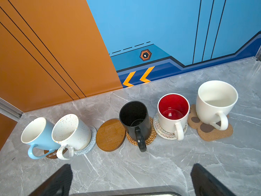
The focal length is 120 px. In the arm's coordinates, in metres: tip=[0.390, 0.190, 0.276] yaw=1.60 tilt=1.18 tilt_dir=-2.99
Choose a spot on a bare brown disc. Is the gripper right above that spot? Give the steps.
Bare brown disc: at (111, 135)
Where the gripper would land: (161, 193)
Offset right in the picture ≈ -0.147 m
Offset up in the picture ≈ 0.160 m
Picture right, in the arm's axes = (cos(yaw), sin(yaw)) = (cos(1.60), sin(1.60)) = (-0.029, 1.000)
Picture up, in the arm's axes = (-sin(yaw), cos(yaw)) = (-1.000, -0.029)
Move = offset right × picture right + offset up × picture up = -0.147 × (-0.029, 1.000) + 0.160 × (-1.000, -0.029) = (-0.156, -0.152) m
Target = tip + move = (0.390, 0.190) + (-0.156, -0.152) = (0.234, 0.038) m
Distance to move = √((-0.156)² + (-0.152)²) = 0.218 m
Lined up (within 0.02 m)? 0.218 ≥ 0.02, so no
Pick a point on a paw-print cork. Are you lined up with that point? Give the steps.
Paw-print cork: at (211, 133)
Where the gripper would land: (161, 193)
Offset right in the picture ≈ 0.159 m
Offset up in the picture ≈ 0.127 m
Picture right, in the arm's axes = (cos(yaw), sin(yaw)) = (cos(1.60), sin(1.60)) = (-0.029, 1.000)
Picture up, in the arm's axes = (-sin(yaw), cos(yaw)) = (-1.000, -0.029)
Move = offset right × picture right + offset up × picture up = 0.159 × (-0.029, 1.000) + 0.127 × (-1.000, -0.029) = (-0.132, 0.155) m
Target = tip + move = (0.390, 0.190) + (-0.132, 0.155) = (0.258, 0.345) m
Distance to move = √((-0.132)² + 0.155²) = 0.204 m
Lined up (within 0.02 m)? 0.204 ≥ 0.02, so no
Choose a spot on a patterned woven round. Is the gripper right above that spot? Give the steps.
Patterned woven round: at (162, 131)
Where the gripper would land: (161, 193)
Offset right in the picture ≈ 0.025 m
Offset up in the picture ≈ 0.149 m
Picture right, in the arm's axes = (cos(yaw), sin(yaw)) = (cos(1.60), sin(1.60)) = (-0.029, 1.000)
Picture up, in the arm's axes = (-sin(yaw), cos(yaw)) = (-1.000, -0.029)
Move = offset right × picture right + offset up × picture up = 0.025 × (-0.029, 1.000) + 0.149 × (-1.000, -0.029) = (-0.150, 0.021) m
Target = tip + move = (0.390, 0.190) + (-0.150, 0.021) = (0.240, 0.211) m
Distance to move = √((-0.150)² + 0.021²) = 0.151 m
Lined up (within 0.02 m)? 0.151 ≥ 0.02, so no
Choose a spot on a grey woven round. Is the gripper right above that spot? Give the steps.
Grey woven round: at (92, 141)
Where the gripper would land: (161, 193)
Offset right in the picture ≈ -0.221 m
Offset up in the picture ≈ 0.149 m
Picture right, in the arm's axes = (cos(yaw), sin(yaw)) = (cos(1.60), sin(1.60)) = (-0.029, 1.000)
Picture up, in the arm's axes = (-sin(yaw), cos(yaw)) = (-1.000, -0.029)
Move = offset right × picture right + offset up × picture up = -0.221 × (-0.029, 1.000) + 0.149 × (-1.000, -0.029) = (-0.143, -0.225) m
Target = tip + move = (0.390, 0.190) + (-0.143, -0.225) = (0.247, -0.035) m
Distance to move = √((-0.143)² + (-0.225)²) = 0.267 m
Lined up (within 0.02 m)? 0.267 ≥ 0.02, so no
